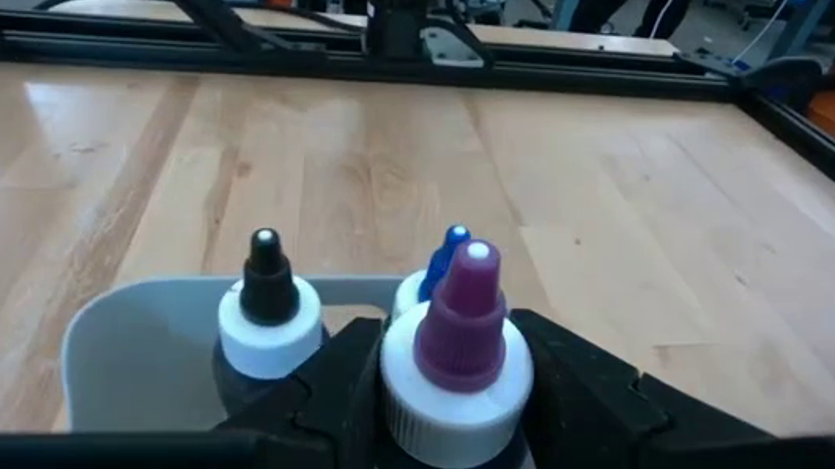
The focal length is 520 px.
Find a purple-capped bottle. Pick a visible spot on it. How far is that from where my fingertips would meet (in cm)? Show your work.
Where the fingertips would meet: pixel (448, 331), depth ≈ 10.9 cm
Purple-capped bottle: pixel (456, 358), depth ≈ 8.0 cm
Forward = object depth − fingertip depth = 8.0 − 10.9 = -2.9 cm
Right of the fingertips ≈ -0.2 cm
Down from the fingertips ≈ -0.1 cm
Total distance = √(forward² + right² + down²) = √((-2.9)² + (-0.2)² + (-0.1)²) = 2.9 cm
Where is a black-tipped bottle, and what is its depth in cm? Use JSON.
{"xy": [271, 336], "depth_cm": 13.1}
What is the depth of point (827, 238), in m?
0.364
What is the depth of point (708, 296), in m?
0.305
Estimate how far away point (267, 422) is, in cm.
6.1
